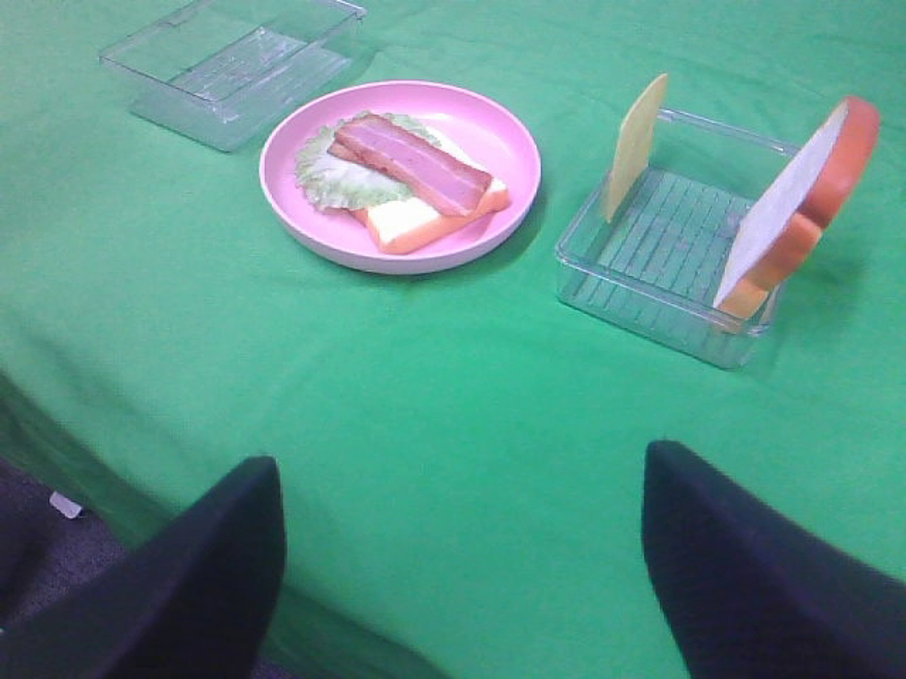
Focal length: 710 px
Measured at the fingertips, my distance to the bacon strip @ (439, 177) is 402mm.
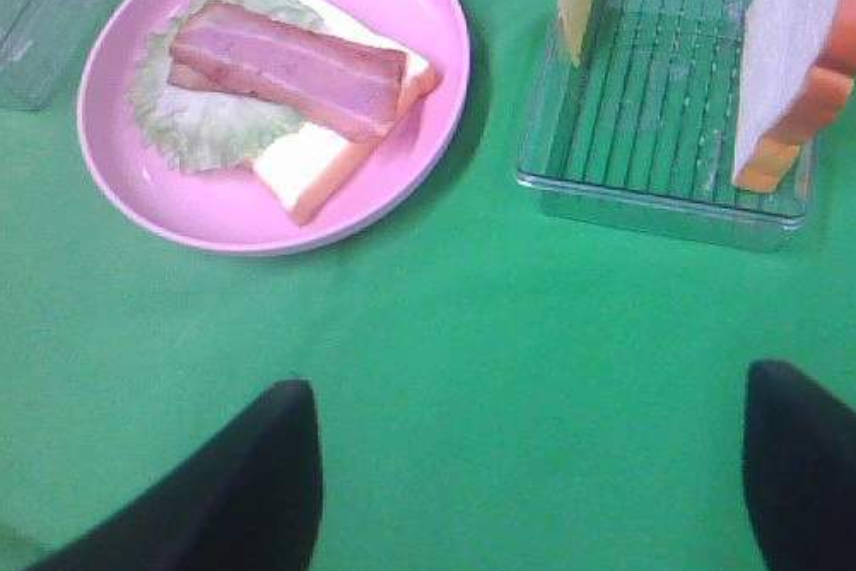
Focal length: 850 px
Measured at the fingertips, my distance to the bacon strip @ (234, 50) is 381mm.
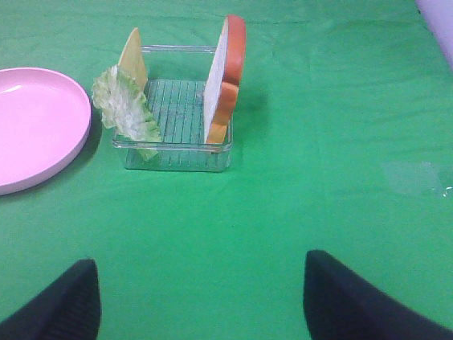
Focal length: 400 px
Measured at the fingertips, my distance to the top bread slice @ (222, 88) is 320mm.
